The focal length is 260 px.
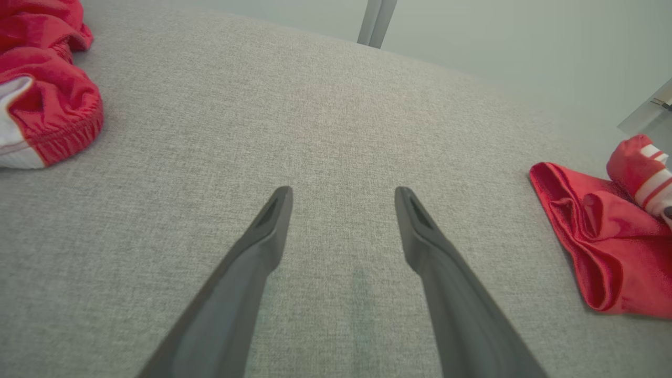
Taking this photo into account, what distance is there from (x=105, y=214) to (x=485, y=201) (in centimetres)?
24.3

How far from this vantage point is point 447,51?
706 mm

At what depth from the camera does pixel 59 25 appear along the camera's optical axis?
173mm

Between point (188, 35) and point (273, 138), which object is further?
point (188, 35)

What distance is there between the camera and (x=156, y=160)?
150 millimetres

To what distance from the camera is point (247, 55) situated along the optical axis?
250 millimetres

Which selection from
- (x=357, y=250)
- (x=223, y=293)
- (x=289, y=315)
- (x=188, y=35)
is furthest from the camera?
(x=188, y=35)

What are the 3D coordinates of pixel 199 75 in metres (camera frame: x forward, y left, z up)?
(0.211, 0.113, 0.088)

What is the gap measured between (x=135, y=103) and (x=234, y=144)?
0.254ft

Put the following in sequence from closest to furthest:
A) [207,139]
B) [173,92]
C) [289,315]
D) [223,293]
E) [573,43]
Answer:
[223,293] → [289,315] → [207,139] → [173,92] → [573,43]

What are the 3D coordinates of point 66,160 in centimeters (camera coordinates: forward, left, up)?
(13.6, 15.0, 1.1)

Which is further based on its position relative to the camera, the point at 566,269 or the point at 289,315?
the point at 566,269

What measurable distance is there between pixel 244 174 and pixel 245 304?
0.107 meters

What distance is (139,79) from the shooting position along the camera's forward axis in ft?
0.628

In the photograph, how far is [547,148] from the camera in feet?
0.910

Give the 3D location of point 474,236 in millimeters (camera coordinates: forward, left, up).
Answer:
(173, -95, -38)

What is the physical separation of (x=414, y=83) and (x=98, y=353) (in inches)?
13.23

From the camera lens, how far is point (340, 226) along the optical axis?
15.4cm

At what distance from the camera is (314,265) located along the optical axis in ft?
0.449

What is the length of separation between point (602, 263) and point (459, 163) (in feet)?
0.385

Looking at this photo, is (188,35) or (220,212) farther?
(188,35)

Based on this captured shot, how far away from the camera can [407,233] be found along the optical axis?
8.6 centimetres

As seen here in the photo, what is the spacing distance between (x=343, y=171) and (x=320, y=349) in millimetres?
106
